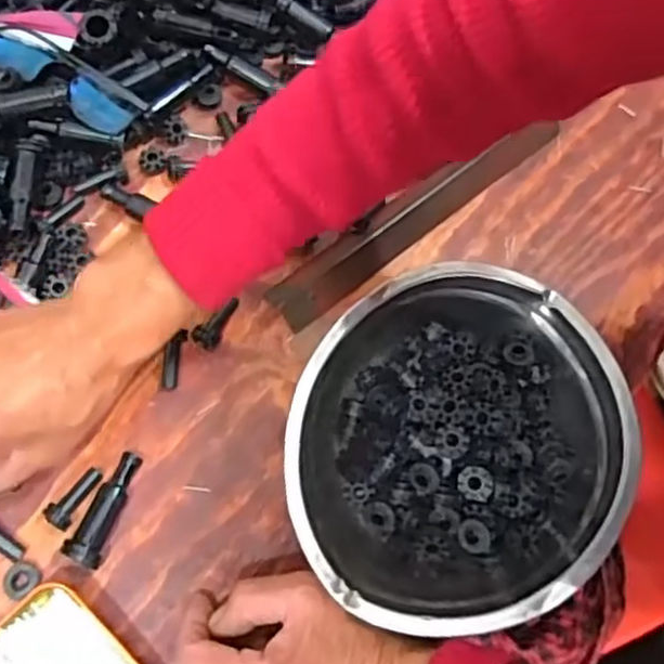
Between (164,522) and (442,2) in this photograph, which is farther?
(164,522)

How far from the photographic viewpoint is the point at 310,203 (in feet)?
1.104

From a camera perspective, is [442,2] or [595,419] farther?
[595,419]

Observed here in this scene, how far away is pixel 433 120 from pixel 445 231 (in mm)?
223

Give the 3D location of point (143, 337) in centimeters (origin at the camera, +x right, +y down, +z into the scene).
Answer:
(-9.2, 0.2, 35.5)

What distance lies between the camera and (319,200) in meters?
0.337

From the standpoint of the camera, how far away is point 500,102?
1.017 ft

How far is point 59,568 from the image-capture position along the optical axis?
42.9 cm

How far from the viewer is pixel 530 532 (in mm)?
458

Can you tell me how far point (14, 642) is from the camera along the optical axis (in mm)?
401

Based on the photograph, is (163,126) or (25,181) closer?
(25,181)

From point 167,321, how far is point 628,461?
280 millimetres

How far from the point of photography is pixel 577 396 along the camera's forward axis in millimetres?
489

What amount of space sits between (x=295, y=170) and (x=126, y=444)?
0.736 ft

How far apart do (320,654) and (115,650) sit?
0.111m

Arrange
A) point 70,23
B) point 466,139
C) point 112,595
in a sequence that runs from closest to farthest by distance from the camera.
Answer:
point 466,139, point 112,595, point 70,23

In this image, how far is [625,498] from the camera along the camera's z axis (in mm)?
447

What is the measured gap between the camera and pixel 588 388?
0.486m

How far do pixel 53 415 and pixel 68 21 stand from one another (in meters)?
0.288

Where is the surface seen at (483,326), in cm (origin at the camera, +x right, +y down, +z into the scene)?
(9.9, -0.5, 50.5)

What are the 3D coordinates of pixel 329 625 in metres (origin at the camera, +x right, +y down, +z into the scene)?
(-0.002, 0.151, 0.402)

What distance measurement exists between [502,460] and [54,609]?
26.5 cm

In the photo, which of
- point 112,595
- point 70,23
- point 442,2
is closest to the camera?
point 442,2
